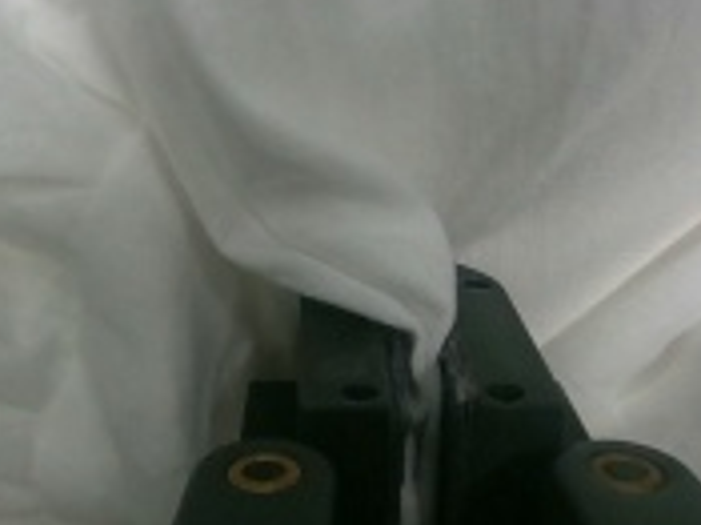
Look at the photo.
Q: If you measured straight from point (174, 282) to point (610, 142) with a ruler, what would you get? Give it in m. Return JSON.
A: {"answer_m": 0.058}
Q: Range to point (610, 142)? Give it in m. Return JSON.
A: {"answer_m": 0.113}
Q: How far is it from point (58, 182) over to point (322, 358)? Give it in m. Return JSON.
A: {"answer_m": 0.043}
